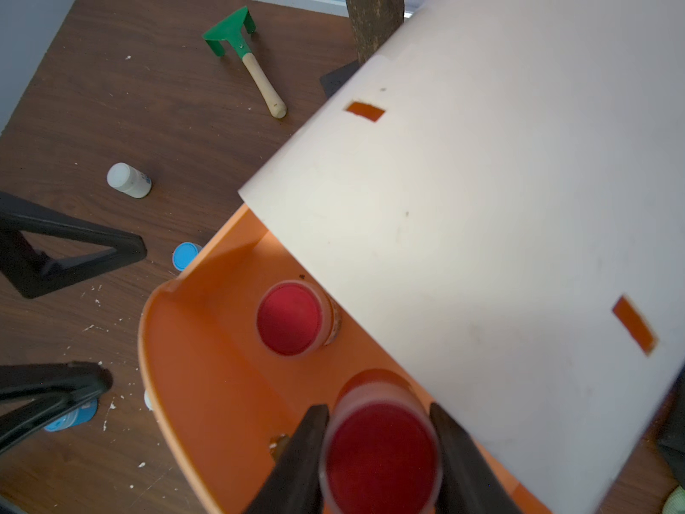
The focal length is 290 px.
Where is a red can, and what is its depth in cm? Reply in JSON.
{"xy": [382, 462], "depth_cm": 6.8}
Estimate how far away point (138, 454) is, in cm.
33.3
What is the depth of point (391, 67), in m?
0.125
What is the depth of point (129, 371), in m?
0.358
